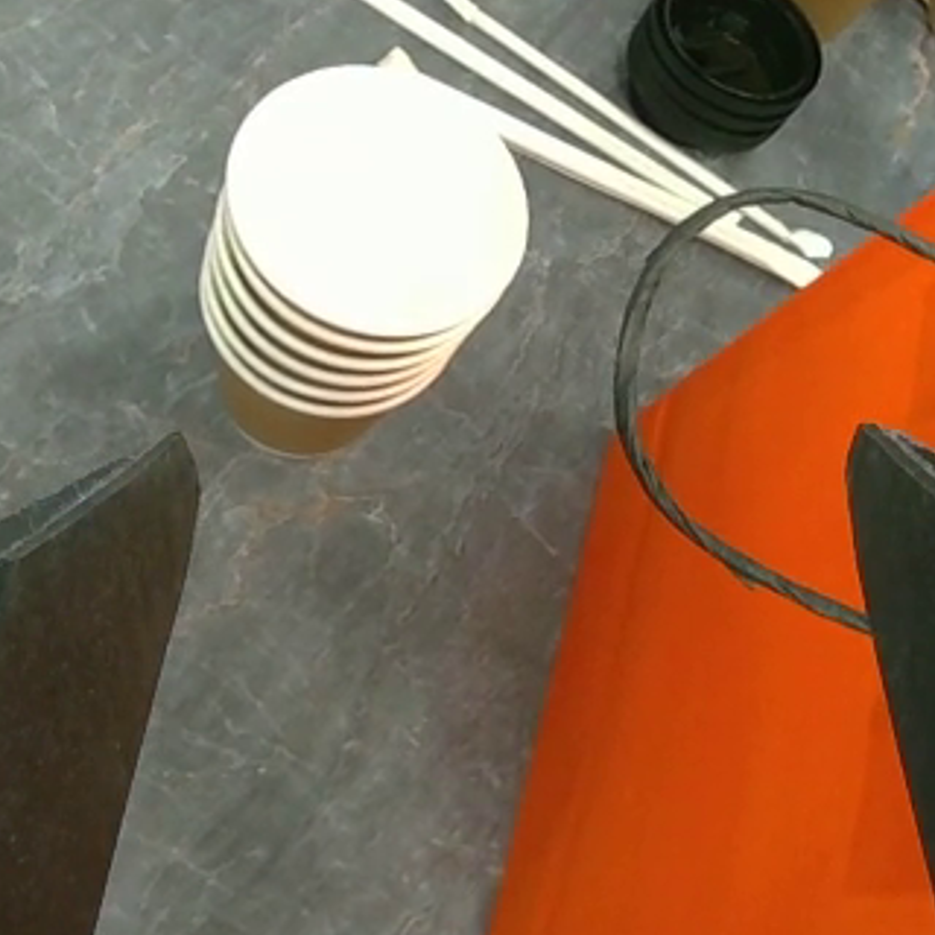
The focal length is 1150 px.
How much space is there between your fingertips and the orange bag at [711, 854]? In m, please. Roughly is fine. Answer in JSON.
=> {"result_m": 0.18}
